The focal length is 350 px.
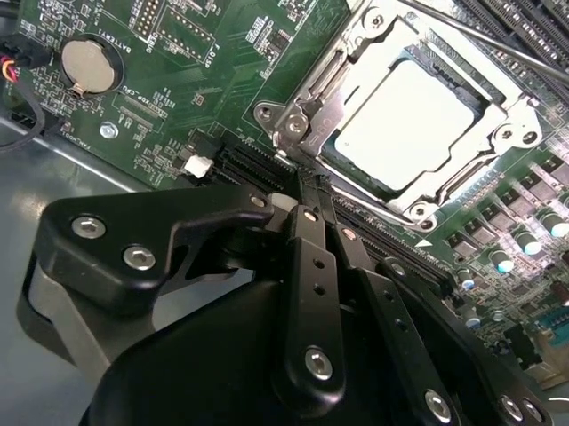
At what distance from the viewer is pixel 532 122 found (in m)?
0.139

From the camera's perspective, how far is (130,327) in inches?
2.67

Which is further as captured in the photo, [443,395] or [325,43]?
[325,43]

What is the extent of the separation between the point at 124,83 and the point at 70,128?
3.5cm

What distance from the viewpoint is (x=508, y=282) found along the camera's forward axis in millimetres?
189

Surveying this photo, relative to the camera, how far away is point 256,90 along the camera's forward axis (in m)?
0.140

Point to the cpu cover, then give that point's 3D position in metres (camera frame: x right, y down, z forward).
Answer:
(356, 67), at (0.026, -0.052, 0.127)

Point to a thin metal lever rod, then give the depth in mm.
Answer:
[498,45], 124 mm

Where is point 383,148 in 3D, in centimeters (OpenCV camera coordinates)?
(4.1, -2.5, 14.3)

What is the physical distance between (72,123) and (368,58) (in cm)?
12.7

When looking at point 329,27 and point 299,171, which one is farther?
point 299,171

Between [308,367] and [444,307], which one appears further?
[444,307]

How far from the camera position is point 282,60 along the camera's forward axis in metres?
0.134

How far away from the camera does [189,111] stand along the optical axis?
14.7cm

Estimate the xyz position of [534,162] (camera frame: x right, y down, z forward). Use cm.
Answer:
(10.8, -2.1, 15.0)

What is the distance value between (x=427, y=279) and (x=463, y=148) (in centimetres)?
7.7

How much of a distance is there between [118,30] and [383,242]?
0.479 ft

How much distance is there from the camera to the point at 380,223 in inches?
6.79

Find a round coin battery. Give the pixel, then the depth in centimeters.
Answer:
(87, 65), 13.3 centimeters

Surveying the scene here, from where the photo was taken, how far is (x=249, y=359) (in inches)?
2.58
